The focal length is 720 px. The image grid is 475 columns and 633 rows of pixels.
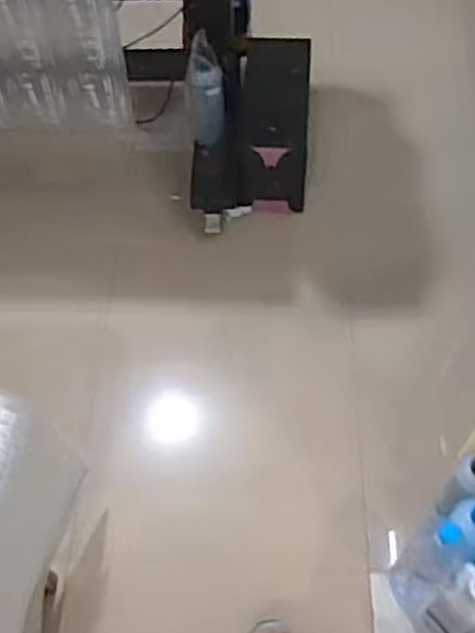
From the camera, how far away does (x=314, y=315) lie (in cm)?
169.0

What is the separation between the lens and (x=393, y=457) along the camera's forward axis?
1586 mm

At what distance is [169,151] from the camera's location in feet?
7.34

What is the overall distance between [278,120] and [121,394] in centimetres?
80.1

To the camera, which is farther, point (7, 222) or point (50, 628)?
point (7, 222)

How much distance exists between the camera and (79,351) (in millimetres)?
1730

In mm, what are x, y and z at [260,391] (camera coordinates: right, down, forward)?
(50, 171, 1663)

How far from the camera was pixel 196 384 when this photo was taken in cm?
167.8

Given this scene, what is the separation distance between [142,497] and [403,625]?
0.57m

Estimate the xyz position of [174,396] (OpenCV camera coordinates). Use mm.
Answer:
(-145, 184, 1673)

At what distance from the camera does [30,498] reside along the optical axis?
1271 mm

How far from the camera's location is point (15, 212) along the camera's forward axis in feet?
7.41

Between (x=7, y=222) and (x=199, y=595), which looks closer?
(x=199, y=595)

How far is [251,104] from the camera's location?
184.3cm

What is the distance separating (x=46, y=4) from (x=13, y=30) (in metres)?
0.11

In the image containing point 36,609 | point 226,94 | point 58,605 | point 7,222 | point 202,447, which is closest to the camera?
point 36,609

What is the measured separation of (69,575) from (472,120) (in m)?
1.75

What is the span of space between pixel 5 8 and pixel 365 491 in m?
1.29

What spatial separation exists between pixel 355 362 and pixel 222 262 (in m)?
0.39

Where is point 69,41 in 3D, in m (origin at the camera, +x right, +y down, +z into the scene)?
(-0.377, -0.616, 1.585)

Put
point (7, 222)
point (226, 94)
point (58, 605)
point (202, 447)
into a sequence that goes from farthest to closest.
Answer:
1. point (7, 222)
2. point (226, 94)
3. point (202, 447)
4. point (58, 605)

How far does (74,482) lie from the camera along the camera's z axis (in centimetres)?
139.4

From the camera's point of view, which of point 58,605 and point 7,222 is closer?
point 58,605
